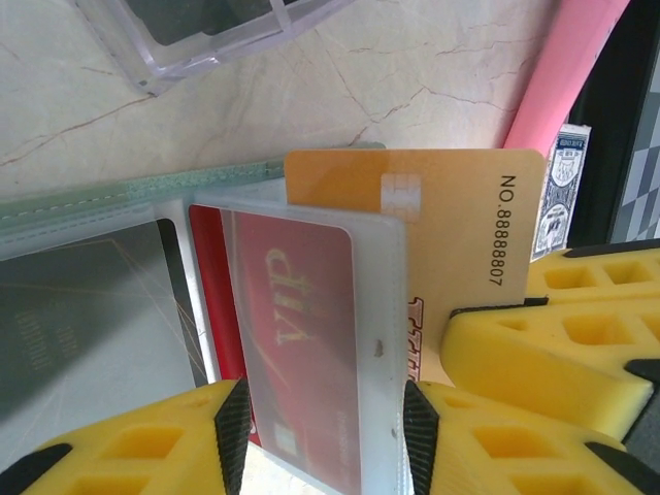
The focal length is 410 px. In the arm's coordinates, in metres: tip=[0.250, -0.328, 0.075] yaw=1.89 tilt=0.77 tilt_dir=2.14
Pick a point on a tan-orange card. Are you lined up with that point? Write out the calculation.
Tan-orange card: pixel (466, 203)
Going straight down, the gripper lands at: (266, 360)
Gap right in the picture ≈ 0.025 m
Gap up in the picture ≈ 0.045 m
Picture right, in the arm's axes = (cos(yaw), sin(yaw)) = (cos(1.89), sin(1.89)) = (-0.314, 0.949)
Picture up, in the arm's axes = (-sin(yaw), cos(yaw)) = (-0.949, -0.314)
Move = gap right × picture right + gap up × picture up = 0.025 × (-0.314, 0.949) + 0.045 × (-0.949, -0.314) = (-0.051, 0.010) m
Goal = tip + move = (0.250, -0.328) + (-0.051, 0.010) = (0.199, -0.318) m
Length of the move = √((-0.051)² + 0.010²) = 0.052 m
Lined up (within 0.02 m)? 0.052 ≥ 0.02, so no
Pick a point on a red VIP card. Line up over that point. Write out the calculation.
Red VIP card: pixel (292, 275)
Going straight down, the gripper lands at: (266, 360)
Gap right in the picture ≈ 0.002 m
Gap up in the picture ≈ 0.027 m
Picture right, in the arm's axes = (cos(yaw), sin(yaw)) = (cos(1.89), sin(1.89)) = (-0.314, 0.949)
Picture up, in the arm's axes = (-sin(yaw), cos(yaw)) = (-0.949, -0.314)
Move = gap right × picture right + gap up × picture up = 0.002 × (-0.314, 0.949) + 0.027 × (-0.949, -0.314) = (-0.026, -0.007) m
Goal = tip + move = (0.250, -0.328) + (-0.026, -0.007) = (0.224, -0.335) m
Length of the move = √((-0.026)² + (-0.007)²) = 0.027 m
Lined up before moving (within 0.02 m)? 0.027 ≥ 0.02, so no
